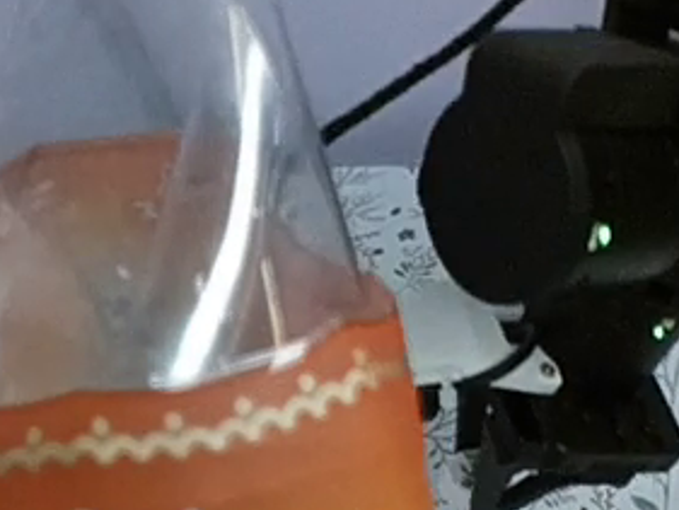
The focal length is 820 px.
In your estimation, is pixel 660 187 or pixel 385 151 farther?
pixel 385 151

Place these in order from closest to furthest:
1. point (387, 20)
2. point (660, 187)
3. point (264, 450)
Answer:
point (264, 450), point (660, 187), point (387, 20)

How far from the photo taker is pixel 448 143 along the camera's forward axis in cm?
22.2

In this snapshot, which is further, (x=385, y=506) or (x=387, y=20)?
(x=387, y=20)

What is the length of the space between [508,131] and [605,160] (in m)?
0.025

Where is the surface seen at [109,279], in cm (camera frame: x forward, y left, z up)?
(5.4, 1.5, -0.2)

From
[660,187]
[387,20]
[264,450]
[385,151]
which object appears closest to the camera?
[264,450]

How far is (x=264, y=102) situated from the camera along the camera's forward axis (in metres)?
0.067

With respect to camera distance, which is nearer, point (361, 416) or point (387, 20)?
point (361, 416)

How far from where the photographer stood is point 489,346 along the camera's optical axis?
292 mm

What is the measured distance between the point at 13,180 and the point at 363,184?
2.554ft

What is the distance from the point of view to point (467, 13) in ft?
2.514

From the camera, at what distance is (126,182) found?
59mm

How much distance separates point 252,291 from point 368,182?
30.78 inches

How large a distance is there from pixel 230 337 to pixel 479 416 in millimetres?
279

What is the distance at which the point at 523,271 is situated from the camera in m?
0.206

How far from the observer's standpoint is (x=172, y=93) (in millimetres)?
64

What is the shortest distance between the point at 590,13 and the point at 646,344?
0.525m

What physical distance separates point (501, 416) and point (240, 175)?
9.85 inches

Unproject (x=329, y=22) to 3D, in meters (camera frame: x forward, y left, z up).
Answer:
(0.826, 0.004, 0.237)

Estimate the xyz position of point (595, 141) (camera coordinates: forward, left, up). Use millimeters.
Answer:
(194, -63, 28)

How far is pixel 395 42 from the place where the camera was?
81.6 centimetres

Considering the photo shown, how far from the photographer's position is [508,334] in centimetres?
29.1
